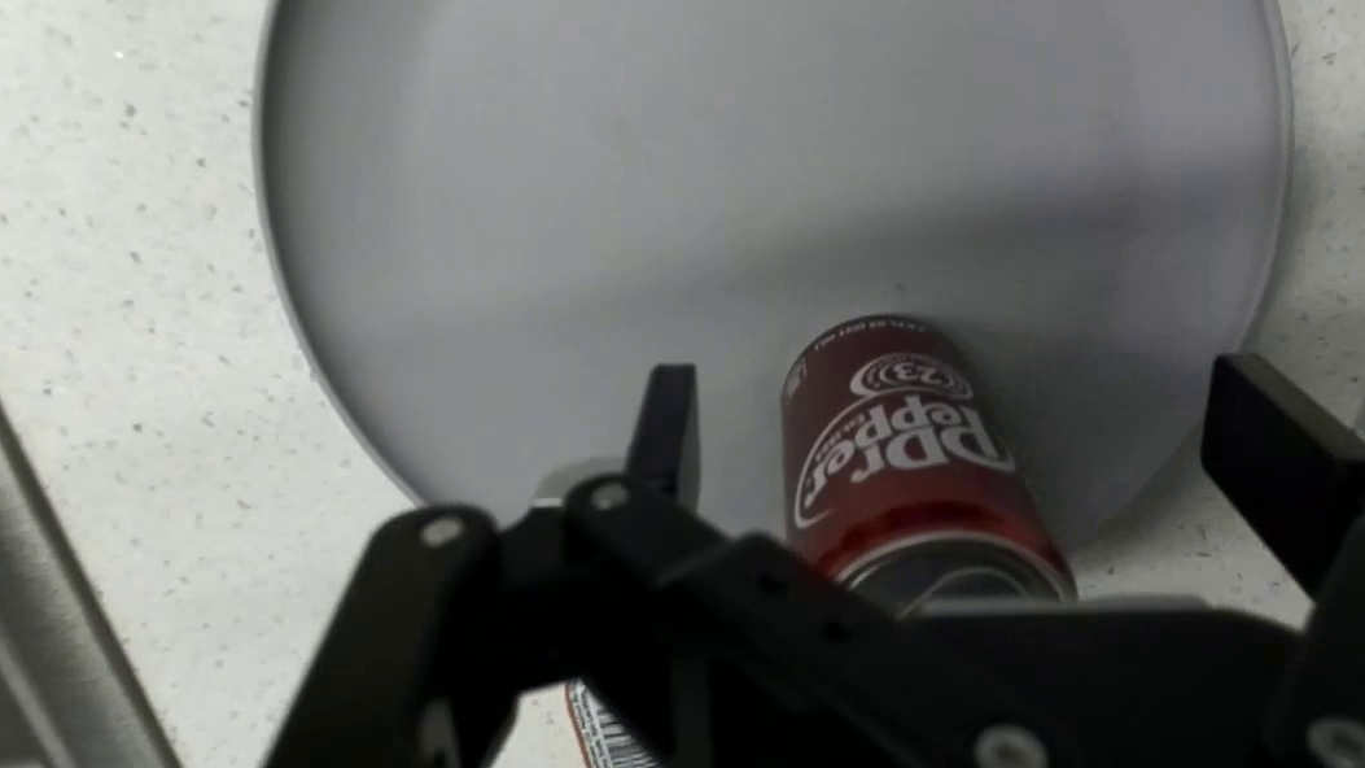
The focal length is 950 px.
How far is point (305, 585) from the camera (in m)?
0.302
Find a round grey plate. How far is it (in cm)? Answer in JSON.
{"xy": [722, 88], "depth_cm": 24.8}
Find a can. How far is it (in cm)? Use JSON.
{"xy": [913, 523], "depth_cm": 17.4}
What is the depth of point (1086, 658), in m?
0.088
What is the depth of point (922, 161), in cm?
25.4
